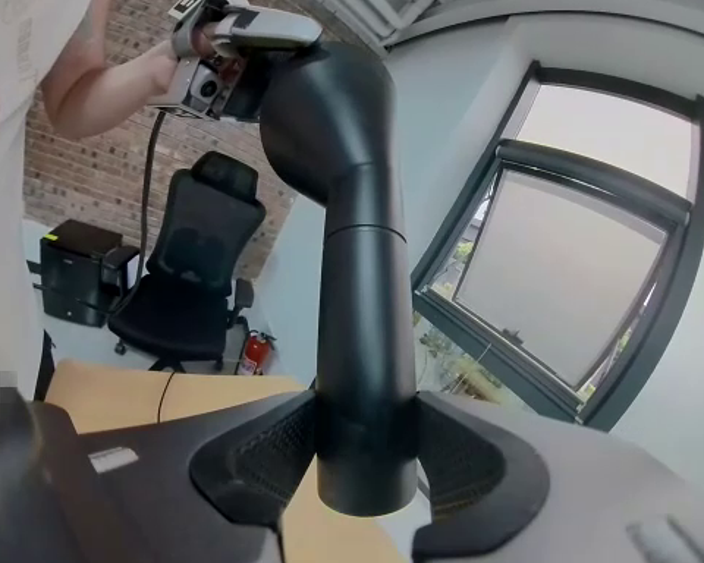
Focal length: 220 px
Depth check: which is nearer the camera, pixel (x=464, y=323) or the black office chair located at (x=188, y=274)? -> Pixel (x=464, y=323)
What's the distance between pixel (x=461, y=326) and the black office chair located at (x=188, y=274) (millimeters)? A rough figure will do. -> 1387 millimetres
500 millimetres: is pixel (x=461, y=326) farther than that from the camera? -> Yep
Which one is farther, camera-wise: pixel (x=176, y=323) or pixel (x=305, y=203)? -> Pixel (x=305, y=203)
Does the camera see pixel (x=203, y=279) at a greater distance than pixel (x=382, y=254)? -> Yep
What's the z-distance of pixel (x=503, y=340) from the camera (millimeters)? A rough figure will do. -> 690 millimetres
